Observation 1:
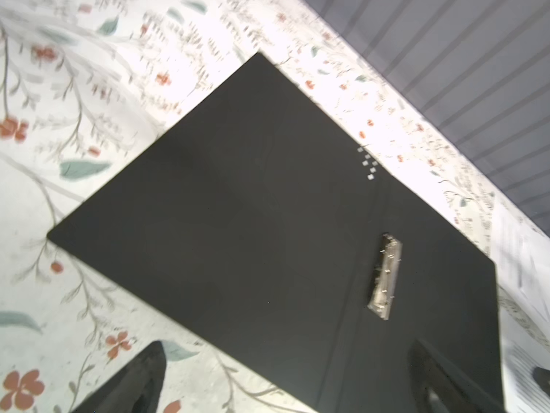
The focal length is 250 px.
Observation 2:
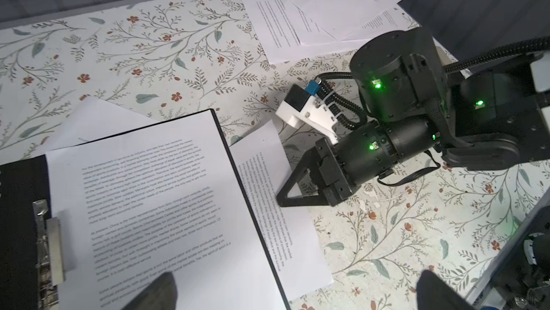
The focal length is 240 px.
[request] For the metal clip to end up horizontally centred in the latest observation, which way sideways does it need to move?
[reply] right
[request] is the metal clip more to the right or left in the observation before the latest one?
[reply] right
